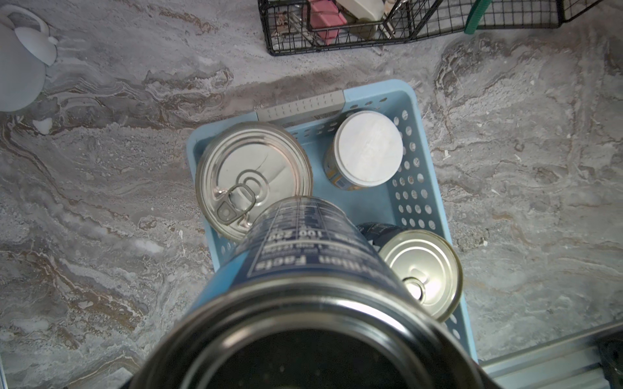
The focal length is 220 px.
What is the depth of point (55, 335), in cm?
25.4
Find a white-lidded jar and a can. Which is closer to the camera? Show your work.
White-lidded jar: at (364, 153), depth ≈ 19.8 cm
Can: at (418, 254), depth ≈ 17.0 cm
Comparison: 17.0 < 19.8
Closer to the camera: can
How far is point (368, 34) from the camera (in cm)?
26.6
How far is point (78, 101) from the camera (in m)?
0.257
